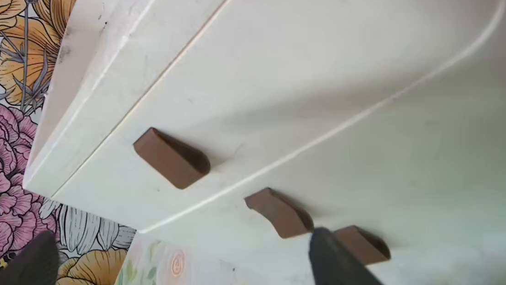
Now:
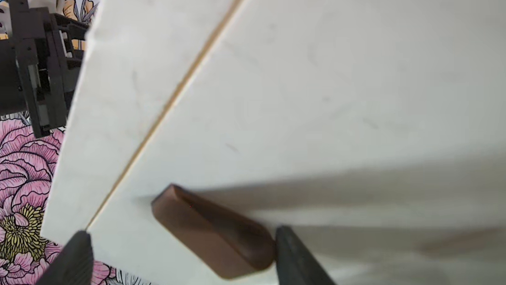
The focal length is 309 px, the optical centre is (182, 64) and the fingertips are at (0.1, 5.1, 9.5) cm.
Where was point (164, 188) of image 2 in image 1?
[145, 131]
